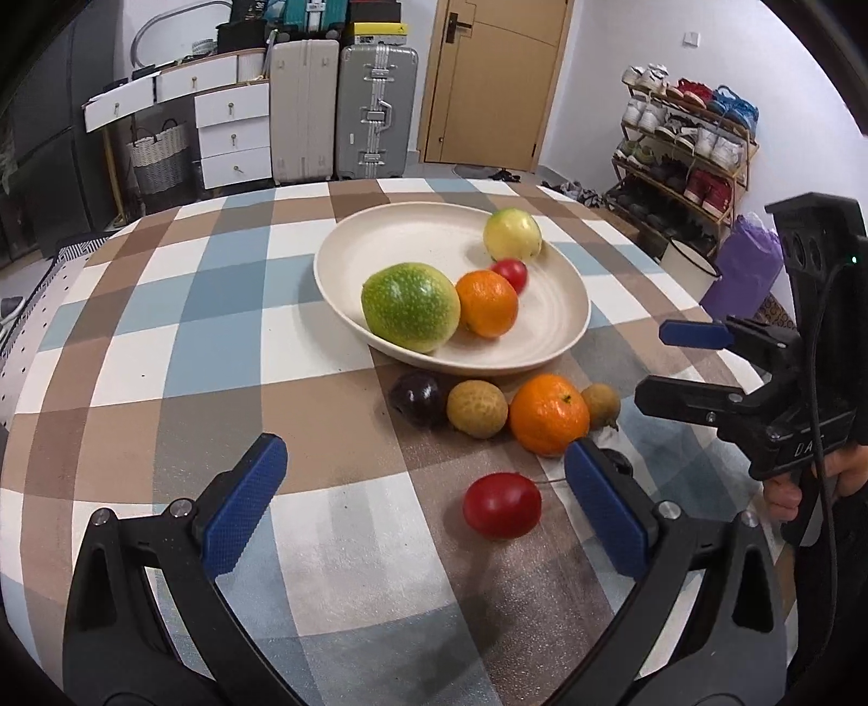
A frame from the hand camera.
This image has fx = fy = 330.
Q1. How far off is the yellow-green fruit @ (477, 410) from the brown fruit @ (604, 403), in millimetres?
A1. They're about 85 mm apart.

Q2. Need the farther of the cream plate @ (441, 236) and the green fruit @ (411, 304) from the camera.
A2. The cream plate lies farther out.

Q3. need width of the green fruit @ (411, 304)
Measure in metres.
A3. 0.060 m or so.

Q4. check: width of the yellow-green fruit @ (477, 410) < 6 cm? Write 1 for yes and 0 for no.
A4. 1

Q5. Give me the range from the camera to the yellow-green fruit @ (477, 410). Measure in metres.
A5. Estimated at 0.170 m.

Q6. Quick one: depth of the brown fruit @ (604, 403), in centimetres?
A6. The brown fruit @ (604, 403) sits about 18.4 cm away.

